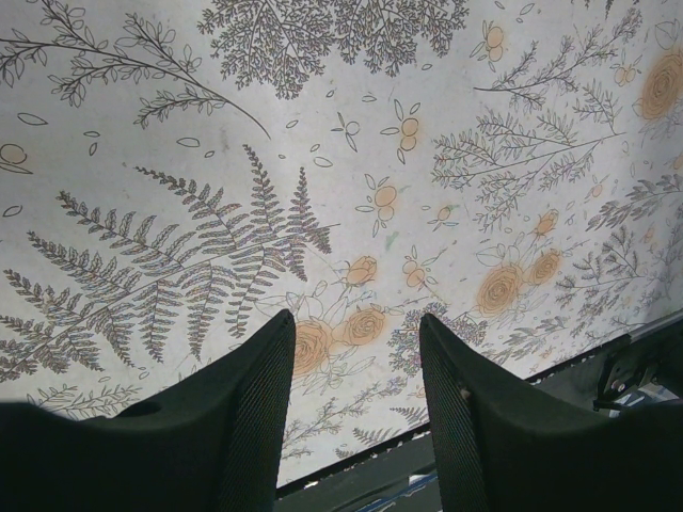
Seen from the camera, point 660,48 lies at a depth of 0.274 meters.
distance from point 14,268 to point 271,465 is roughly 0.140 meters
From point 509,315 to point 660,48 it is 0.198 meters.
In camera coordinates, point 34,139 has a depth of 0.165 meters.
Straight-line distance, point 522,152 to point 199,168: 0.182 meters.
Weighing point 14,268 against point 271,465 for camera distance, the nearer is point 271,465.
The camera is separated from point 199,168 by 0.193 meters.
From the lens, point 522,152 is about 0.265 meters away.
